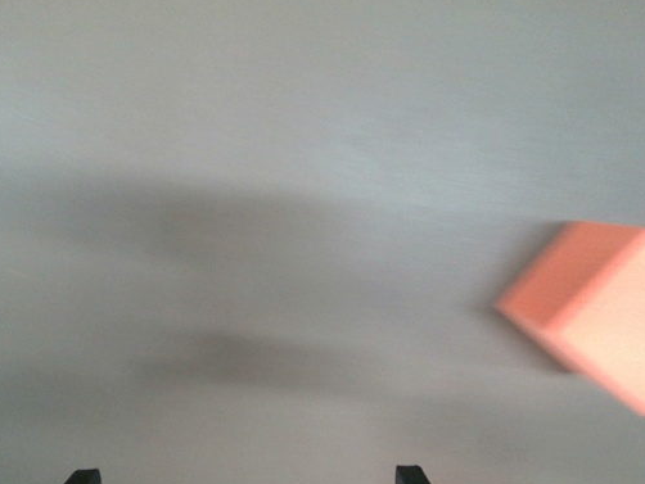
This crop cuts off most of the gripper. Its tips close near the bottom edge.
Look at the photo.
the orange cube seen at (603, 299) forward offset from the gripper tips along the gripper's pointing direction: 0.048 metres
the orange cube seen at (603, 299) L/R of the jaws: right
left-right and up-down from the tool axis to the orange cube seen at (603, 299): right 0.146 metres, up 0.052 metres
